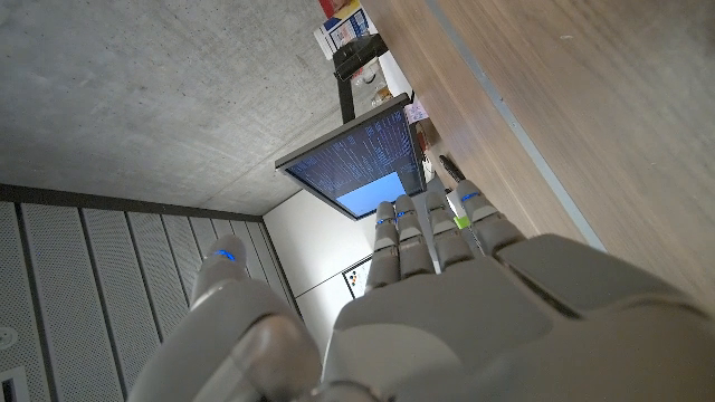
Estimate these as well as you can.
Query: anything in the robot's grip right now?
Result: Nothing that I can see.
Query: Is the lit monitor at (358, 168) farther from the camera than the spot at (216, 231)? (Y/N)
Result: N
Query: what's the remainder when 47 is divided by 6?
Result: The remainder is 5, since 6 times 7 is 42.
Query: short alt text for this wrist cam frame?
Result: Robot hand beside a wooden desk
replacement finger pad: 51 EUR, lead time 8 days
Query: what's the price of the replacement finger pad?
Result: The replacement finger pad costs 51 EUR.
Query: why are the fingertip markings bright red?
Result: They're blue, not red.
